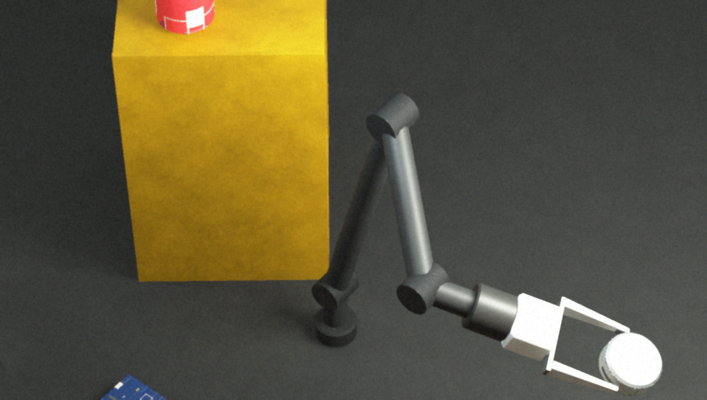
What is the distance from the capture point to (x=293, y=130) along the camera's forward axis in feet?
10.796

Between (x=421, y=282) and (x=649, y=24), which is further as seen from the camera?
(x=649, y=24)

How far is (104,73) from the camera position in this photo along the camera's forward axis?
388.4cm

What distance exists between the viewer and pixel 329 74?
3.879 m

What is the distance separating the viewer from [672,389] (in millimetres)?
3388

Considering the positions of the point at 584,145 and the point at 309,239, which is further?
the point at 584,145

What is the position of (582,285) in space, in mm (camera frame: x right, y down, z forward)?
(376, 140, 3536)

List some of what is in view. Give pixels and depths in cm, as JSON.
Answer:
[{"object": "can", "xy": [630, 363], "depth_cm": 300.5}]

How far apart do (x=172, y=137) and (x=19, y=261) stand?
1.447ft

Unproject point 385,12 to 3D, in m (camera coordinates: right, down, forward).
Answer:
(0.060, -0.347, 3.991)

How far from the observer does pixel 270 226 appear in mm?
3450

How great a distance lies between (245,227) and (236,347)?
0.634 feet

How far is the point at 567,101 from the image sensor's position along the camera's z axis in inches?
150.77

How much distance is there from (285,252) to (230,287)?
117 millimetres

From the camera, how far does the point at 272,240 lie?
11.402 ft

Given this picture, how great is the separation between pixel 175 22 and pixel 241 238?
0.441 metres

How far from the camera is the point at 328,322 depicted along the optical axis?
11.245 ft

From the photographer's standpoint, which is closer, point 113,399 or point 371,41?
point 113,399
